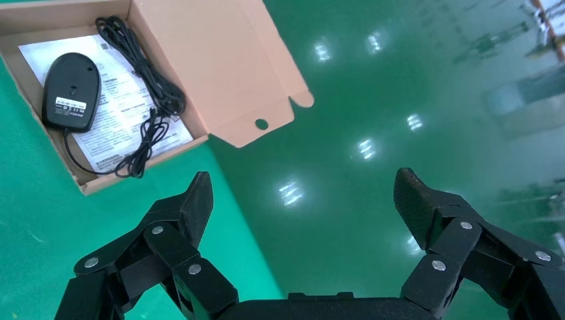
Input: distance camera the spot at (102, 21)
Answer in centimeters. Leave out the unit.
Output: 43.2
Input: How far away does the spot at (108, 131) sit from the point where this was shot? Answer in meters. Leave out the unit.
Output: 0.408
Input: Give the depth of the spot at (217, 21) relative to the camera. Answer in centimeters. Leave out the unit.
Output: 48.6
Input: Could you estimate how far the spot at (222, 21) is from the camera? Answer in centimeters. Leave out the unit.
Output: 49.0
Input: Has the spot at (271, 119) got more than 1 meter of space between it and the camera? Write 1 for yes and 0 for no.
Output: 0
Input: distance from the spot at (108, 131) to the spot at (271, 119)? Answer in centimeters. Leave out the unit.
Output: 24.5
